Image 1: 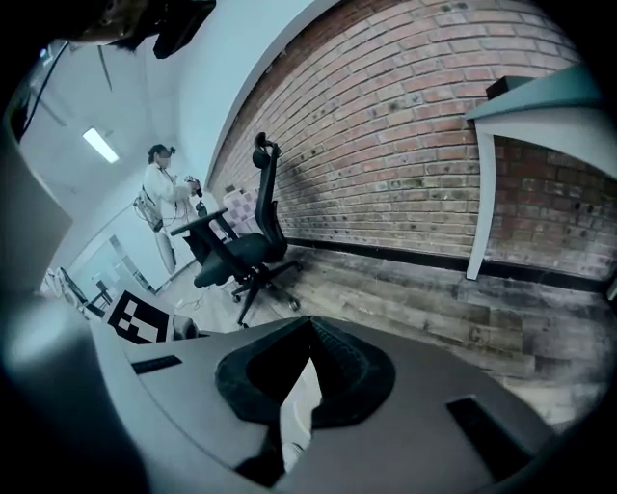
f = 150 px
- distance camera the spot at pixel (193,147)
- Approximately 177.1 cm
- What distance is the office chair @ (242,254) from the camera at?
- Approximately 79.4 cm
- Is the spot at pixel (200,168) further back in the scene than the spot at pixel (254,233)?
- Yes
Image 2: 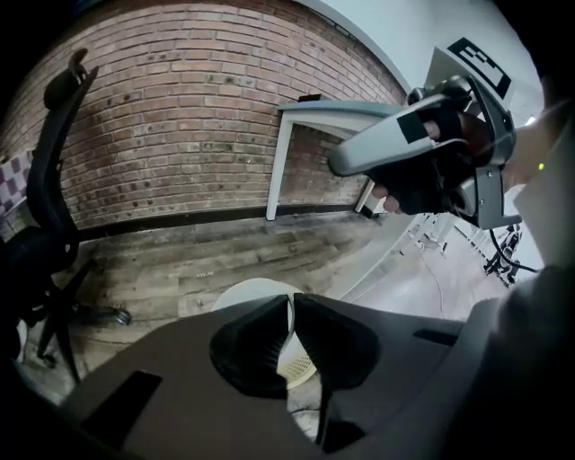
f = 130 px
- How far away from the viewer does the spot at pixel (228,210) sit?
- Approximately 86.8 cm
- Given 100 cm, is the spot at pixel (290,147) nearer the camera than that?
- Yes
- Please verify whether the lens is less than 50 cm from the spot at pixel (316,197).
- No
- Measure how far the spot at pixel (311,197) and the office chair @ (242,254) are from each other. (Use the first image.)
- Approximately 63.0 cm
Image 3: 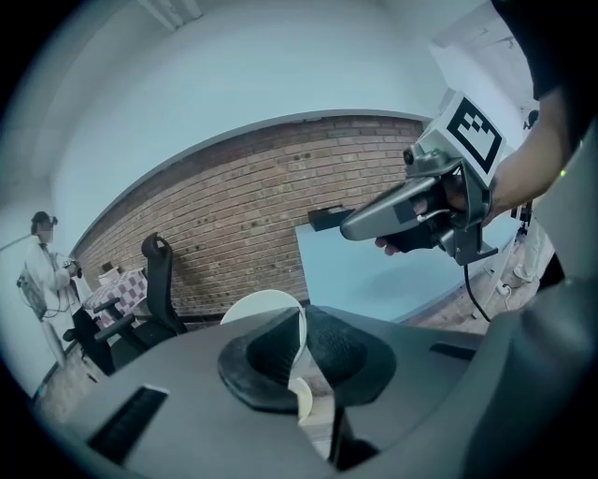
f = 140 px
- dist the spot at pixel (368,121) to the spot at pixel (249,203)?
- Approximately 101.4 cm
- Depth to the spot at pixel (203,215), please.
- Approximately 88.8 cm
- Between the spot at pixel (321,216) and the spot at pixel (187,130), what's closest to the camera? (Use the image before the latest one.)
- The spot at pixel (187,130)
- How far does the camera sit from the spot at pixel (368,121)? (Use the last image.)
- Approximately 77.2 cm
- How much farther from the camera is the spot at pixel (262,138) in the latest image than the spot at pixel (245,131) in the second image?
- 15.2 cm
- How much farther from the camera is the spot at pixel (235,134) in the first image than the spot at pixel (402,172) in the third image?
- 24.5 cm
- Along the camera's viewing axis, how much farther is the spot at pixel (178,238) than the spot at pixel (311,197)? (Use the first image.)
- Approximately 170.8 cm
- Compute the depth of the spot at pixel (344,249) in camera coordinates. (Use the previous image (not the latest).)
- Approximately 96.3 cm
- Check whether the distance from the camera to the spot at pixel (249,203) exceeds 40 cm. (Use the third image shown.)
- Yes
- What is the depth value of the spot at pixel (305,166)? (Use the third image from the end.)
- Approximately 91.3 cm
